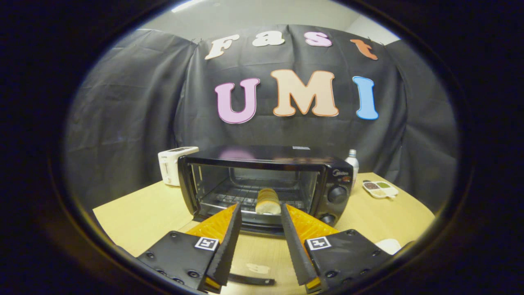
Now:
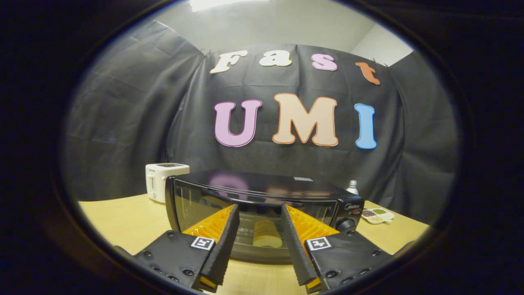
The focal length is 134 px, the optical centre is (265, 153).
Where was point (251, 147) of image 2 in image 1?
[254, 122]
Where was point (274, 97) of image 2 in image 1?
[271, 74]
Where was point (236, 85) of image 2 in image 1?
[232, 66]
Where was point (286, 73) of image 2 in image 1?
[280, 51]
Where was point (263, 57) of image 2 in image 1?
[255, 39]
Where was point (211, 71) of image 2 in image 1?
[206, 57]
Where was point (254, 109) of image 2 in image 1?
[253, 86]
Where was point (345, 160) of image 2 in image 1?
[347, 130]
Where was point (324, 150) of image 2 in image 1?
[325, 120]
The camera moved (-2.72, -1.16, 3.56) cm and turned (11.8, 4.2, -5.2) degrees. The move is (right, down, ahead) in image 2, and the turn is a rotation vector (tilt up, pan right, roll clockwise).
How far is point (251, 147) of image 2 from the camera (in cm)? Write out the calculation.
Match in image 1: (254, 122)
Lens distortion: small
Corrected for the turn = (254, 122) rotated by (-11.8, -4.2, 5.2) degrees = (246, 149)
Parallax in x = 246 - 251 = -5 px, too small to triangulate
Depth by eye: about 69.6 cm
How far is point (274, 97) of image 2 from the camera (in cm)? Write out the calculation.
Match in image 1: (271, 74)
Lens distortion: too large to triangulate
Depth by eye: about 68.6 cm
